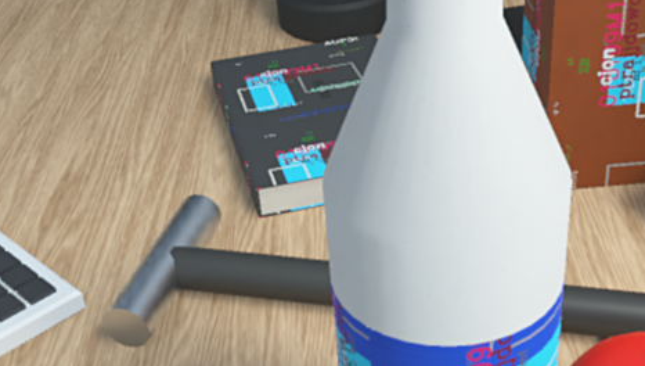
the point at 461,201 distance to camera (m):
0.261
the point at 51,198 distance to camera (m):
0.653
the point at 400,193 distance to camera (m):
0.264
the point at 62,309 distance to camera (m):
0.538
the point at 227,121 distance to camera (m):
0.708
the point at 469,65 distance to camera (m):
0.255
camera-to-point at 159,309 distance (m):
0.521
straight-line distance the point at 461,201 to the point at 227,121 (m):
0.462
